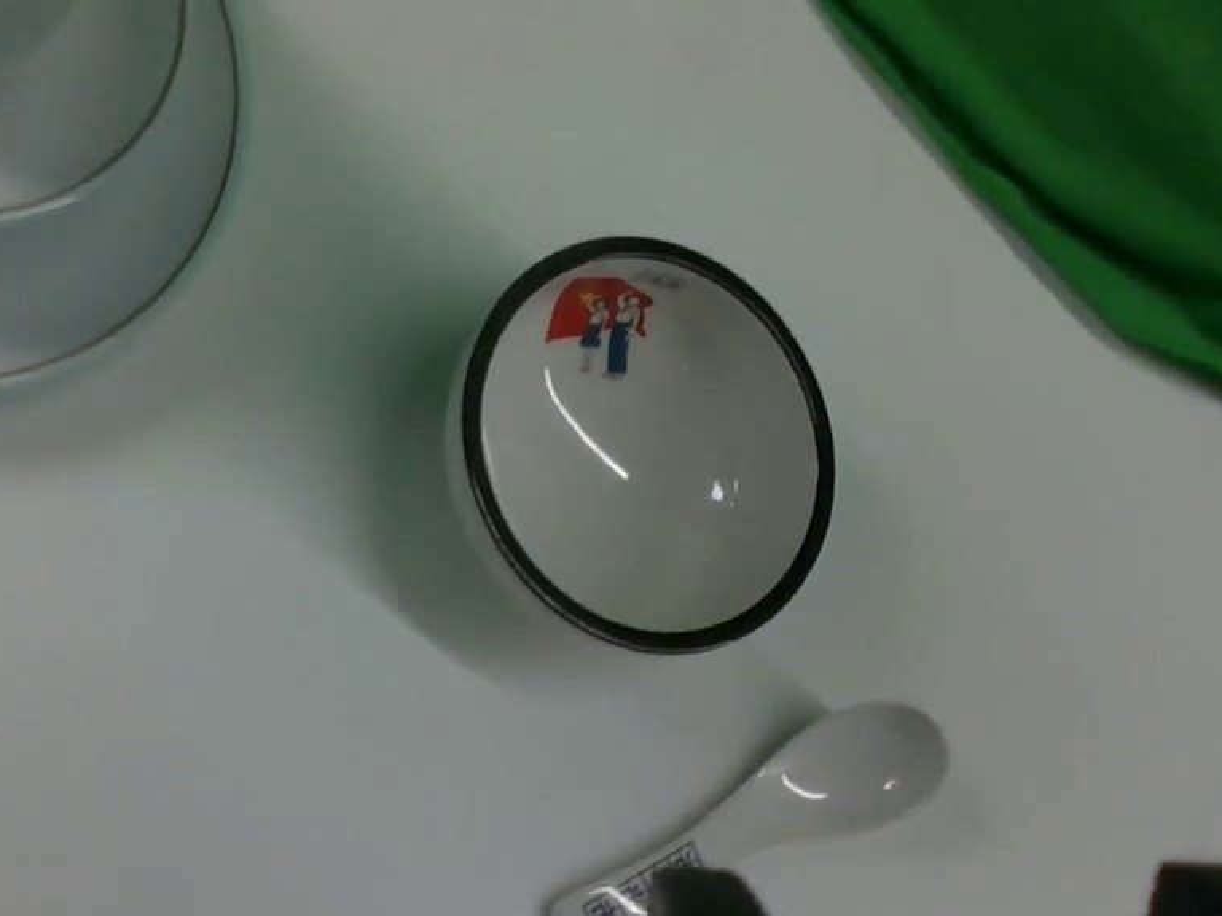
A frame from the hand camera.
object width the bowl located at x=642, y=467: 11.1 centimeters
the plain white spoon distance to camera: 46.2 centimeters
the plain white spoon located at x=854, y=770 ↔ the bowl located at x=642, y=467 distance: 12.2 centimeters
